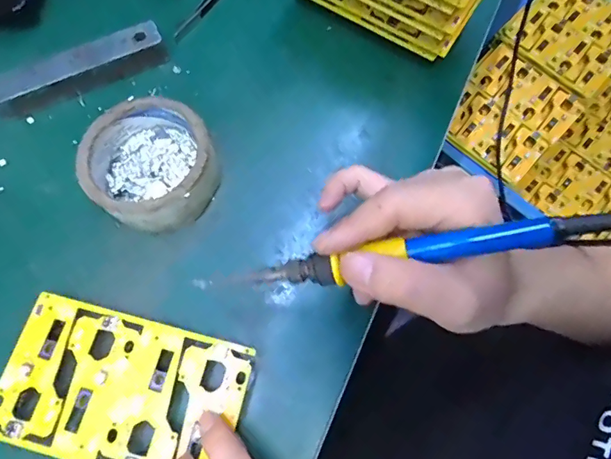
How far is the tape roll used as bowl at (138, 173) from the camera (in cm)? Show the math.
Edges: (74, 166), (220, 166)
Actual size ≈ 10.1 cm
Size in pixels = 220 − 74 = 146 px
Focal length ≈ 460 px
Distance = focal length × actual size ÷ size in pixels = 460 × 10.1 ÷ 146 = 31.8 cm
